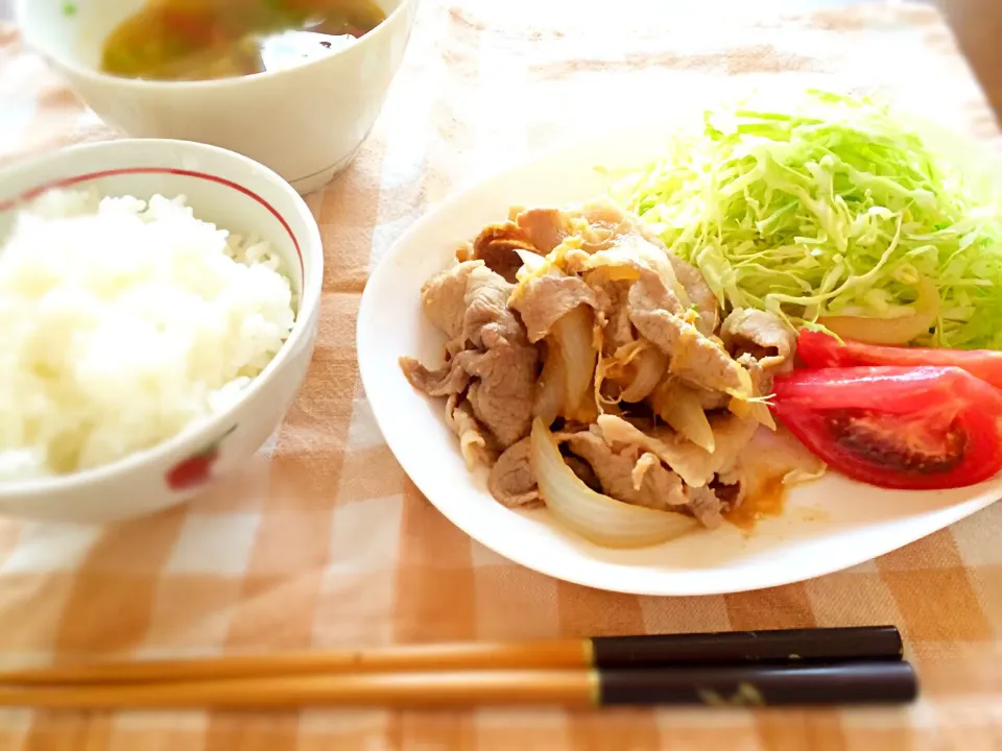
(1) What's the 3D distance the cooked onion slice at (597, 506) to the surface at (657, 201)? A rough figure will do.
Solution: approximately 0.12 m
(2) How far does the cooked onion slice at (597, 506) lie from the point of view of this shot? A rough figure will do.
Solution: approximately 0.32 m
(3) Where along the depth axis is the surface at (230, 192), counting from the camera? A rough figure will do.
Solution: approximately 0.34 m
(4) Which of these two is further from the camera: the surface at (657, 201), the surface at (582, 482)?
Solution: the surface at (657, 201)
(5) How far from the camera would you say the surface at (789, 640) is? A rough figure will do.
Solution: approximately 0.29 m
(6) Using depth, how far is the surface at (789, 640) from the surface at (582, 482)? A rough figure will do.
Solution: approximately 0.07 m
